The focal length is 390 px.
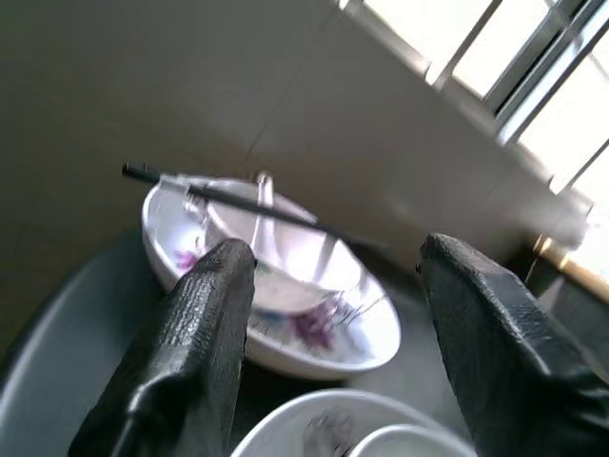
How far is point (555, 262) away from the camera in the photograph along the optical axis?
2.337 feet

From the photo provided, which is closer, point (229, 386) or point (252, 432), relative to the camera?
point (229, 386)

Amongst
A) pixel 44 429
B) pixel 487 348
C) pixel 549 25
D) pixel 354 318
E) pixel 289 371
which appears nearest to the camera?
pixel 487 348

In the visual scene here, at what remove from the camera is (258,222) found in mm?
312

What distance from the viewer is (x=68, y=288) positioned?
0.697 feet

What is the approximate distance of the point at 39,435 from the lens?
14.5 cm

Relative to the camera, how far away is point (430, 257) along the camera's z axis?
0.10 m

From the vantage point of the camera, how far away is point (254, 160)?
20.33 inches

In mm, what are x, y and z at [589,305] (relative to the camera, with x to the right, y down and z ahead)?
(473, 135, 639)

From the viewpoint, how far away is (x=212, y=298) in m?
0.07

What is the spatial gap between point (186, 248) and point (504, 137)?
25.62 inches

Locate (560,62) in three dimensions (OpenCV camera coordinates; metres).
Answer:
(0.438, -0.277, 0.658)

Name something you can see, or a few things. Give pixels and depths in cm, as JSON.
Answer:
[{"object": "pale spoon", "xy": [264, 205], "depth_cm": 31.2}]

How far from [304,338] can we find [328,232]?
0.372 ft

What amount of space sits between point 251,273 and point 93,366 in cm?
13.0

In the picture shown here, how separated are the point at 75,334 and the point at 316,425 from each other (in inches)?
4.98

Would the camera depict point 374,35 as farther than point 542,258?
No

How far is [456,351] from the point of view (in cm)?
7.7
